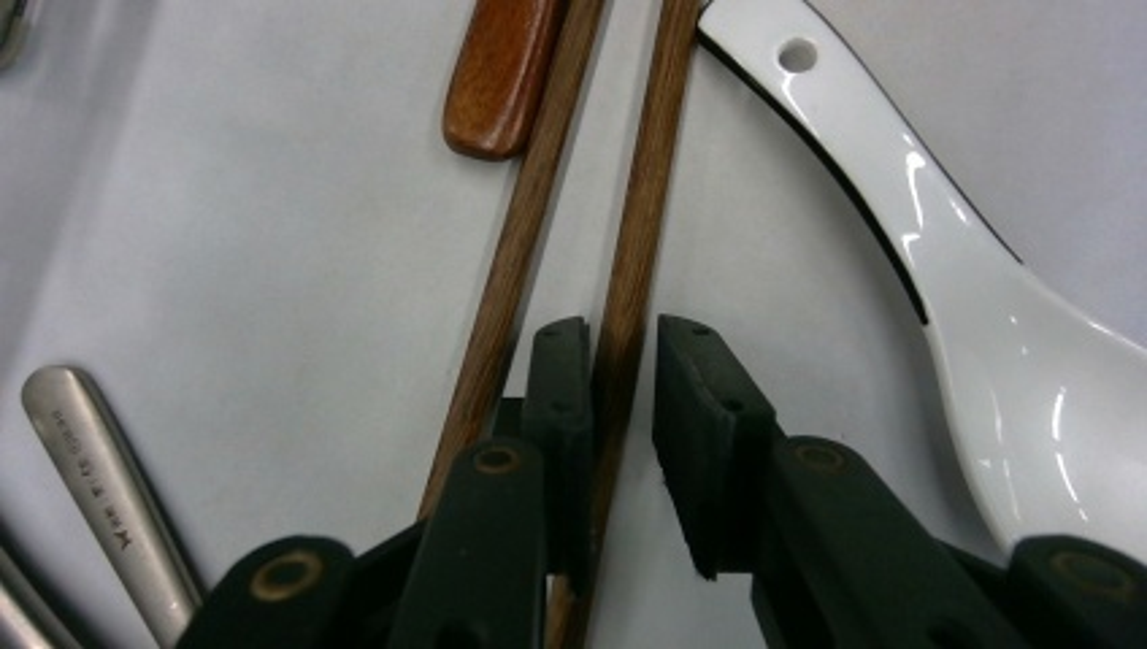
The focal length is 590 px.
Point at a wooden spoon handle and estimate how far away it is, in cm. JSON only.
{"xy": [499, 74], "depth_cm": 10.5}
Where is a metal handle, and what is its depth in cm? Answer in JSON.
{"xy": [101, 474], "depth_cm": 11.2}
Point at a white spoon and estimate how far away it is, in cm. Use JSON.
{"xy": [975, 312], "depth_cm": 9.8}
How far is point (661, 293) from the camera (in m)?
0.108
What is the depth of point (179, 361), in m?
0.114
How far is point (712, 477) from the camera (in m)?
0.070
